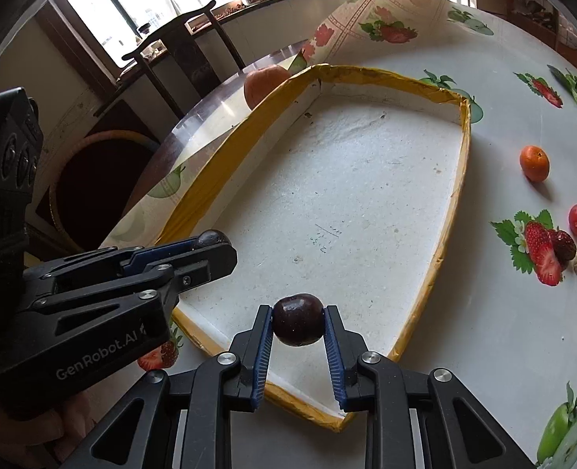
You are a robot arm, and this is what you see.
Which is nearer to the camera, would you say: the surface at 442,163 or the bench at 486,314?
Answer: The bench at 486,314 is nearer the lens.
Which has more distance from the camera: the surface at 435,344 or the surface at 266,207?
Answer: The surface at 266,207, it's more distant.
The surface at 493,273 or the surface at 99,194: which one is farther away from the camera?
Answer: Looks like the surface at 99,194.
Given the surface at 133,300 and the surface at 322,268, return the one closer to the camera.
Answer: The surface at 133,300 is nearer the lens.
